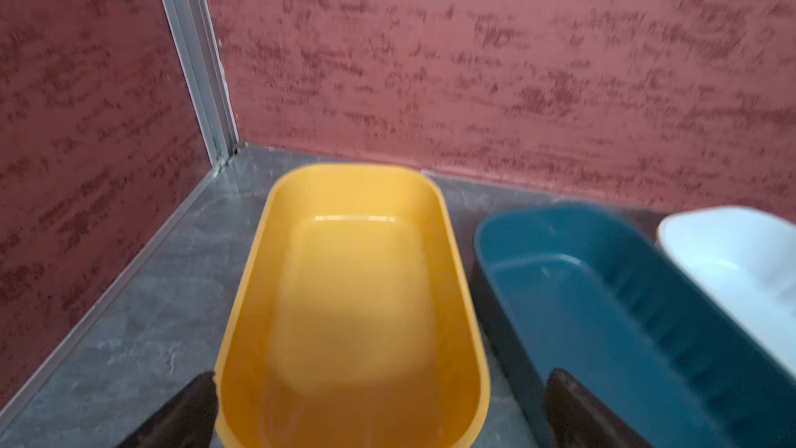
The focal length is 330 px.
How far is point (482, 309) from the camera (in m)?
0.28
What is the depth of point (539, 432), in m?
0.23
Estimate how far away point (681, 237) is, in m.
0.33
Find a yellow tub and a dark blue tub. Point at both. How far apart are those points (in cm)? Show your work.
Yellow tub: pixel (353, 373), depth: about 25.6 cm
Dark blue tub: pixel (585, 303), depth: about 31.5 cm
Difference across the image: about 21.9 cm
Depth difference = 31.5 - 25.6 = 5.9 cm
Distance = sqrt(difference across the image^2 + depth difference^2) = sqrt(21.9^2 + 5.9^2) = 22.7 cm
